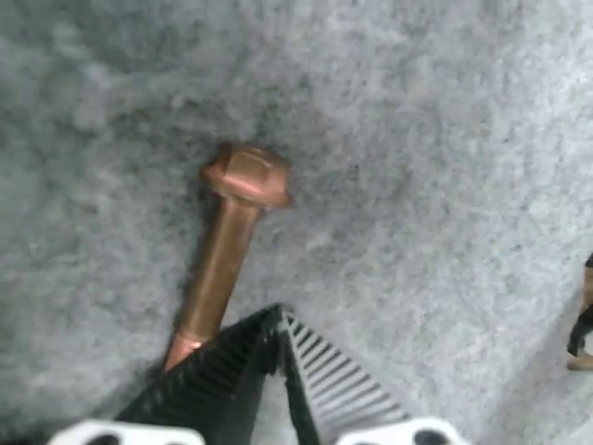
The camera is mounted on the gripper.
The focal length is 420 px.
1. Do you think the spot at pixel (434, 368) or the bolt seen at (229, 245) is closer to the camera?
The bolt seen at (229, 245)
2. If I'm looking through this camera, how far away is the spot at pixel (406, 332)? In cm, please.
15.1cm
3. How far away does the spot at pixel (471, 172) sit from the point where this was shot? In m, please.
0.129m
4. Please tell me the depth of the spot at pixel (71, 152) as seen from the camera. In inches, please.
3.3in
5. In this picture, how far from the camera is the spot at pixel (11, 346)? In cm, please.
9.7cm
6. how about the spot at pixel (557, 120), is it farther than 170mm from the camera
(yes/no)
No
